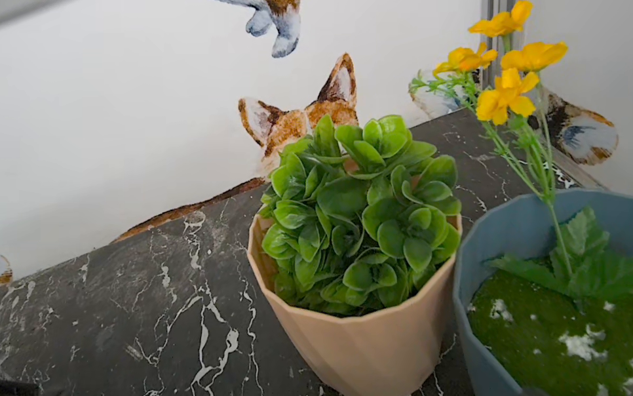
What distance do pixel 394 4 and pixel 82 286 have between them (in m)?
0.456

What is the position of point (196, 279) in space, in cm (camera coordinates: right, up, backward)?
(-12.5, -7.7, -45.4)

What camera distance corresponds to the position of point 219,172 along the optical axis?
546 mm

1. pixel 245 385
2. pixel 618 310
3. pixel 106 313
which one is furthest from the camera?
pixel 106 313

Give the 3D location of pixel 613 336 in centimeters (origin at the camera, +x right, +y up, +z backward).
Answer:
(16.1, -6.9, -25.5)

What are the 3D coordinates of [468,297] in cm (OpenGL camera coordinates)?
(9.2, -5.6, -28.0)

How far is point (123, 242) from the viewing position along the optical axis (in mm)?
522

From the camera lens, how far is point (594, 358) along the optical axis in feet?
0.830

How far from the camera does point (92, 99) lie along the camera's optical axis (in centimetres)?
45.2

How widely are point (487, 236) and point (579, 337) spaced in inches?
2.68

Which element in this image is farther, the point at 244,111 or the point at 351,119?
the point at 351,119

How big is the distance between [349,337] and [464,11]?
41.5 cm

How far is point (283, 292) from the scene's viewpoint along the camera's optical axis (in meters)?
0.294

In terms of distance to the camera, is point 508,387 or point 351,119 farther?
point 351,119

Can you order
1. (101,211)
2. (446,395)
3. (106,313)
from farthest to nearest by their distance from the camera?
(101,211), (106,313), (446,395)

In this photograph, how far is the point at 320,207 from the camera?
10.37 inches

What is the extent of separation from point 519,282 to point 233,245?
289 millimetres

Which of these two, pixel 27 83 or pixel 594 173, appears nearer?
pixel 27 83

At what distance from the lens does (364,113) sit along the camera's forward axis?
21.92 inches

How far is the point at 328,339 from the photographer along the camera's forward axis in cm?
25.9

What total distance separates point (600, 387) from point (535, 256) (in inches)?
3.07

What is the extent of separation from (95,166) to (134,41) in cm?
14.9

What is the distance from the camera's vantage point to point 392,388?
0.310m
